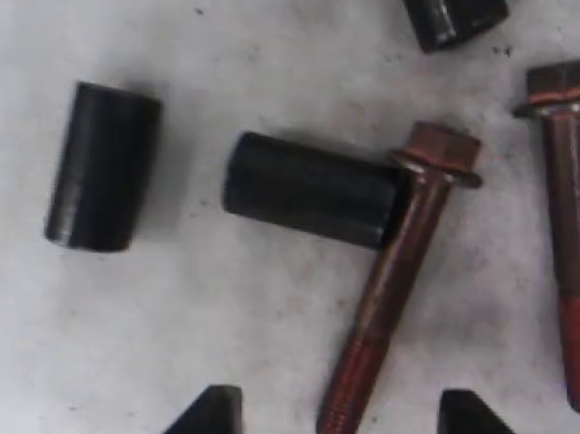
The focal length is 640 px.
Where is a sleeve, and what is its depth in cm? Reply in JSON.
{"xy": [316, 189], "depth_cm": 12.7}
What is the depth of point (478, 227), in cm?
13.8
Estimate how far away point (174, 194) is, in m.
0.145
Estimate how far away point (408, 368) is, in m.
0.145
